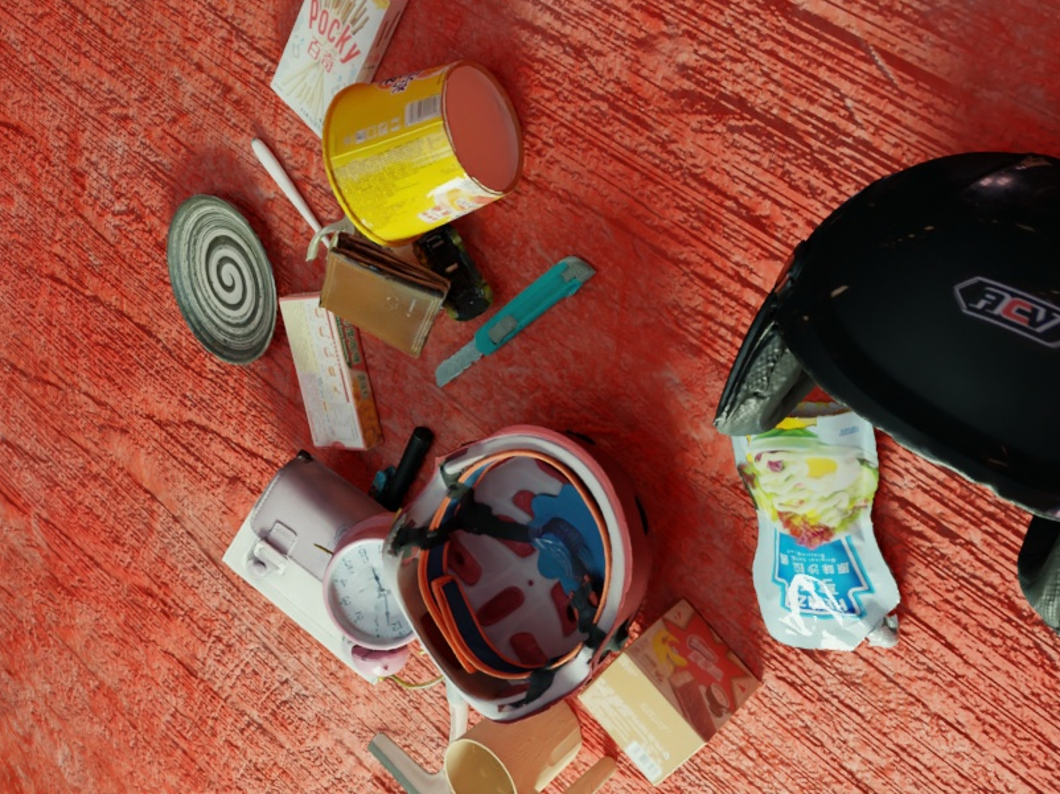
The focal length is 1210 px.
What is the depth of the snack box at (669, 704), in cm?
97.2
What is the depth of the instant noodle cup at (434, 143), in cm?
95.4
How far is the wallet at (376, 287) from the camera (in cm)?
101.5
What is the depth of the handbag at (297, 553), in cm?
116.7
